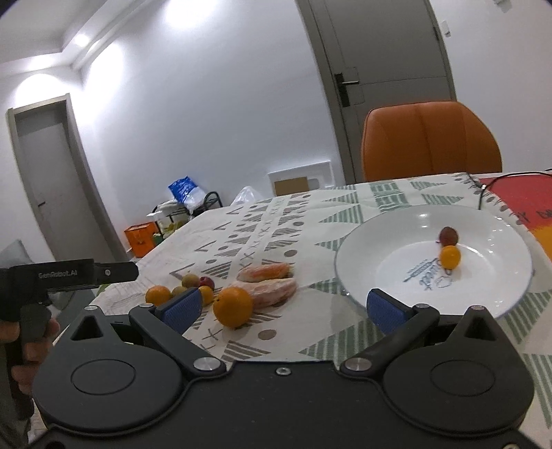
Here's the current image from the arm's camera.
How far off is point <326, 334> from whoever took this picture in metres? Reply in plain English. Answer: From where the picture was taken, point <326, 334> is about 0.21 meters away.
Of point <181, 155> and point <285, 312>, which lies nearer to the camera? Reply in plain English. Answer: Of point <181, 155> and point <285, 312>, the lower depth value goes to point <285, 312>.
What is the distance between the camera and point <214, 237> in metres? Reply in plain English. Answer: Seen from the camera, point <214, 237> lies at a depth of 0.49 meters.
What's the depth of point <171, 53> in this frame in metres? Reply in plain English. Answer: The estimated depth of point <171, 53> from the camera is 1.56 meters.
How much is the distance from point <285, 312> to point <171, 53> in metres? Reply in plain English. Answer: The actual distance between point <285, 312> and point <171, 53> is close to 2.16 meters.
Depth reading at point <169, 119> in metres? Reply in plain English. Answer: The range from the camera to point <169, 119> is 1.84 meters.
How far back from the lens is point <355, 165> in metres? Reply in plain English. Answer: Relative to the camera, point <355, 165> sits at a depth of 1.65 meters.
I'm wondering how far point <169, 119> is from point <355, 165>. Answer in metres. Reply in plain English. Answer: distance from point <355, 165> to point <169, 119> is roughly 1.50 meters
